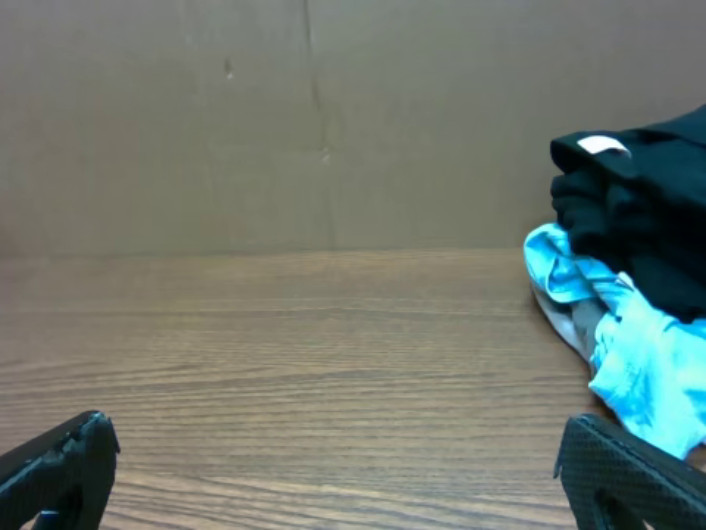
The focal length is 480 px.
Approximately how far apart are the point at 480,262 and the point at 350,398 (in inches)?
11.02

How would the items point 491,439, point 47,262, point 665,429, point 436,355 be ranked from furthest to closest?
point 47,262, point 436,355, point 491,439, point 665,429

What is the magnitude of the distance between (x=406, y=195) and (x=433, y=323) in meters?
0.195

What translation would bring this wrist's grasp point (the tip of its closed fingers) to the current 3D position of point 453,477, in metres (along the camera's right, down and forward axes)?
(0.068, 0.102, 0.212)

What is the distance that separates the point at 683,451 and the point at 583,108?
15.01 inches

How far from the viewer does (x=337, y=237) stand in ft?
2.101

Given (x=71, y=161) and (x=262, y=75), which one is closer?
(x=262, y=75)

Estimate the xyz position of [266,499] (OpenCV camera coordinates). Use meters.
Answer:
(-0.055, 0.149, 0.301)

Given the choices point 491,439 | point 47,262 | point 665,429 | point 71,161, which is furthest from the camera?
point 47,262

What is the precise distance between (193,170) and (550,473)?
52.2cm

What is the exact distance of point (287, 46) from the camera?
1.743 ft

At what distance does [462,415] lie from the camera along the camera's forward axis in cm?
35.6

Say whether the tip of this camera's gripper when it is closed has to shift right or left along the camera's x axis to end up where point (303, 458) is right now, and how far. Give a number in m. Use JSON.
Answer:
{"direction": "left", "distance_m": 0.031}

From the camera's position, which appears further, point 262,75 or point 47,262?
point 47,262

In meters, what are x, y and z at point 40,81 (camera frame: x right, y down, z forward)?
(-0.391, -0.229, 0.577)

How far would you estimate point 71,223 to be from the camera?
0.675 metres

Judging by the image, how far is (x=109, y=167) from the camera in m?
0.625

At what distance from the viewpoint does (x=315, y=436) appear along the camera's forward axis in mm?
348

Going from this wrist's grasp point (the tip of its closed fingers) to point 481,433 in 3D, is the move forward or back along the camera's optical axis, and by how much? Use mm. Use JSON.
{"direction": "forward", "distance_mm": 244}

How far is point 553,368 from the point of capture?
39.5cm

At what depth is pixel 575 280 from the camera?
405mm

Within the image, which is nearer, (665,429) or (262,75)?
(665,429)

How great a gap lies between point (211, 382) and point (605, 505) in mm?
376

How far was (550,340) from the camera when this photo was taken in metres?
0.431

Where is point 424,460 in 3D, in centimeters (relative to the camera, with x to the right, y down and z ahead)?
(4.8, 13.1, 32.2)

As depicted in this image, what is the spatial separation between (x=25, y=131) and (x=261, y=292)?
1.283 feet

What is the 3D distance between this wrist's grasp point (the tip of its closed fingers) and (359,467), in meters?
0.247
